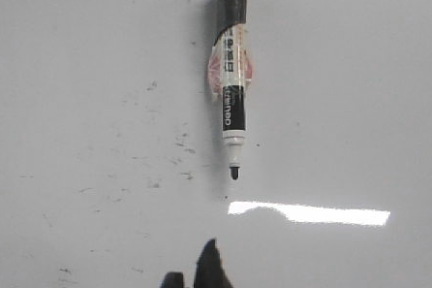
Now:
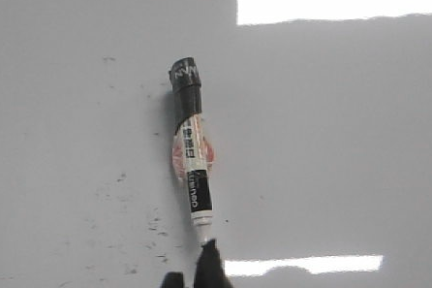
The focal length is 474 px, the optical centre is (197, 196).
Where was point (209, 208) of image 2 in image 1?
[242, 128]
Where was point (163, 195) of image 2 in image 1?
[194, 110]
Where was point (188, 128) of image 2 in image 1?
[229, 38]
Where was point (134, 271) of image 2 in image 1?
[157, 185]
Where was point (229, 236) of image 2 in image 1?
[258, 160]
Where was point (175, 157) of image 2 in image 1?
[212, 70]
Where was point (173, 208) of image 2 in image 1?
[204, 124]
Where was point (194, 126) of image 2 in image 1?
[236, 37]
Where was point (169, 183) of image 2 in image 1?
[201, 98]
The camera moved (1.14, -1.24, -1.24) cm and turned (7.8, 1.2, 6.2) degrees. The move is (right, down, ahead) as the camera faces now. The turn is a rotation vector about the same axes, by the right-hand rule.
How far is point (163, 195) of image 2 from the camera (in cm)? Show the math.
Same point in image 1: (194, 110)
Lens distortion: small
Without the rotation = (194, 110) rotated by (-7.8, -1.2, -6.2) degrees = (179, 177)
Disparity in y = 177 − 195 = -18 px
Pixels from centre = 177 − 196 = -19 px
Depth = (focal length × move down − pixels from centre × move ahead) ÷ disparity = (474 × (-1.24) − (-19) × (-1.24)) ÷ (-18) = (-587.76 − 23.56) ÷ (-18) = -611.32 ÷ (-18) = 34.0 cm
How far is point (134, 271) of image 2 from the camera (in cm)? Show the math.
Same point in image 1: (157, 185)
Lens distortion: small
Without the rotation = (157, 185) rotated by (-7.8, -1.2, -6.2) degrees = (149, 255)
Disparity in y = 255 − 271 = -16 px
Pixels from centre = 255 − 196 = 59 px
Depth = (focal length × move down − pixels from centre × move ahead) ÷ disparity = (474 × (-1.24) − 59 × (-1.24)) ÷ (-16) = (-587.76 − (-73.16)) ÷ (-16) = -514.6 ÷ (-16) = 32.2 cm
